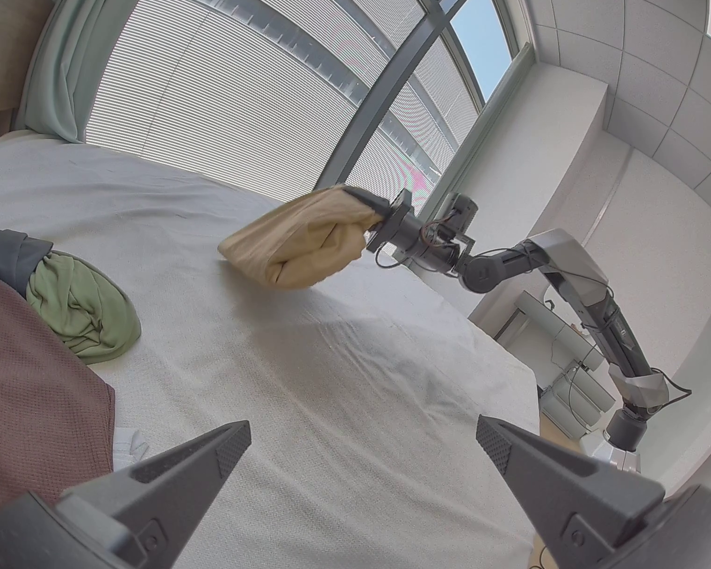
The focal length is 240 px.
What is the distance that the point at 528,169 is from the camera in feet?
5.673

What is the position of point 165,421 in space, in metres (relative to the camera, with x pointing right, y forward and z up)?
(-0.159, 0.150, -0.110)

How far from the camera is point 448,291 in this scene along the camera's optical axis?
212.1 cm

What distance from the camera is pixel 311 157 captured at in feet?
4.552

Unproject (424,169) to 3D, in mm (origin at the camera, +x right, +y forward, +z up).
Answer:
(573, 1890, 968)

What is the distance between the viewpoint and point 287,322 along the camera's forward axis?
36.1 centimetres

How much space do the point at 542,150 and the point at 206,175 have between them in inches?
99.57

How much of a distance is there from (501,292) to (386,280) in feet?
6.256

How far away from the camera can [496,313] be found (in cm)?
229.9

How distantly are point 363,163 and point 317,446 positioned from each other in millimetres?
1637

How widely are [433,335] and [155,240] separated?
66.7cm

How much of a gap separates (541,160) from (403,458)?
8.134 feet

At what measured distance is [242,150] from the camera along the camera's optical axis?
108.1 centimetres

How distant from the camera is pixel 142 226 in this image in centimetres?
34.6

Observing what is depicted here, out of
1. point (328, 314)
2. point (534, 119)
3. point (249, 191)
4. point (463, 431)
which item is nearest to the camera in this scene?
point (463, 431)

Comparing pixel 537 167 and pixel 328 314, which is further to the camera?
pixel 537 167

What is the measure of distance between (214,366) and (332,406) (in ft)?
0.466

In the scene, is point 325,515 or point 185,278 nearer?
point 325,515

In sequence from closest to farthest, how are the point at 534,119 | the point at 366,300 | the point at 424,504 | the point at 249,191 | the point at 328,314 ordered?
the point at 424,504 < the point at 328,314 < the point at 366,300 < the point at 249,191 < the point at 534,119

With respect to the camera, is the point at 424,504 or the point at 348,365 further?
the point at 348,365

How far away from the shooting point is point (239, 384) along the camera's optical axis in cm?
22.5

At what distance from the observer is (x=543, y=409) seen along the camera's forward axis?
1.779 metres

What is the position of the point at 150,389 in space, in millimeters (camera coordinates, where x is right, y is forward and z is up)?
(-183, 163, -90)
